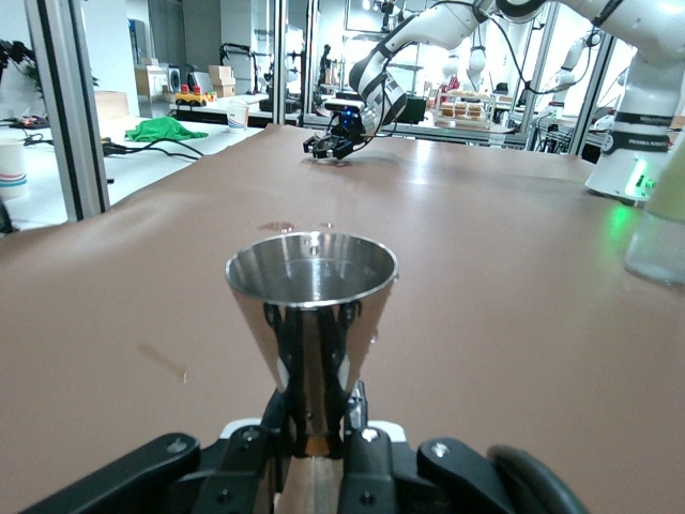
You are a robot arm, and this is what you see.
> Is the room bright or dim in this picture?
The room is brightly lit, especially towards the back.
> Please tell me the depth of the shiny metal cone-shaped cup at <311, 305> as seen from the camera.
4.0 inches
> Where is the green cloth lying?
On the white table at the left
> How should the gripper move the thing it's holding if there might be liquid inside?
Slowly, keeping it upright
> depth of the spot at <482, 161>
50.6 inches
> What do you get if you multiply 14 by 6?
Multiplying 14 by 6 gives 84.
